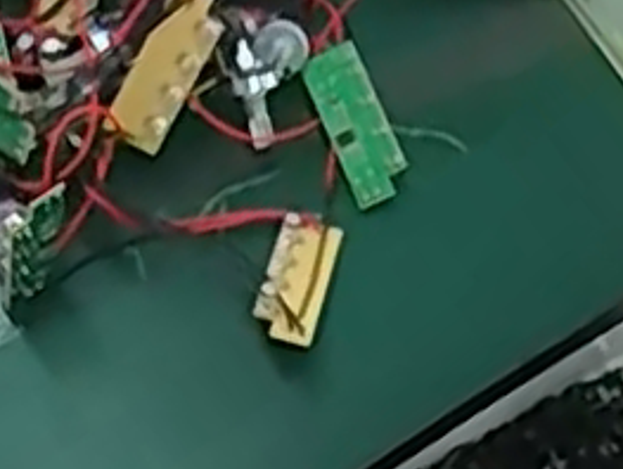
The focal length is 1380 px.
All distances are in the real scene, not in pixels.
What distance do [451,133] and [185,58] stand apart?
0.09 metres

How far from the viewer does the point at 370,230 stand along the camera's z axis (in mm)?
402

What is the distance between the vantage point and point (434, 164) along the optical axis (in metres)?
0.41

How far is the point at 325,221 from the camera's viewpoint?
15.74 inches

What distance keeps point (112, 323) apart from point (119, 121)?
56mm

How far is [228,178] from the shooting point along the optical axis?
1.317ft

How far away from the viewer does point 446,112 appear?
42.0 centimetres

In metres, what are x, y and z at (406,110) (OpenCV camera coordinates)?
(0.028, -0.037, 0.418)

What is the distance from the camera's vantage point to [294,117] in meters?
0.41

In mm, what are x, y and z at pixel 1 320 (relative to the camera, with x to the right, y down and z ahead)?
(-87, 24, 380)

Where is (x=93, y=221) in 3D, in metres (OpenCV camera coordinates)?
(-0.062, -0.004, 0.386)

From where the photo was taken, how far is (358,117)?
1.341 ft

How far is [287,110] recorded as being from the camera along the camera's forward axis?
1.329 feet

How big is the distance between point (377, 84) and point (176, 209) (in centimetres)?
7.4

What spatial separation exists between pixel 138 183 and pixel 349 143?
0.06 m

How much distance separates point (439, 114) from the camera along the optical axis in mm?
419

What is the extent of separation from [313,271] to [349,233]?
0.02 m
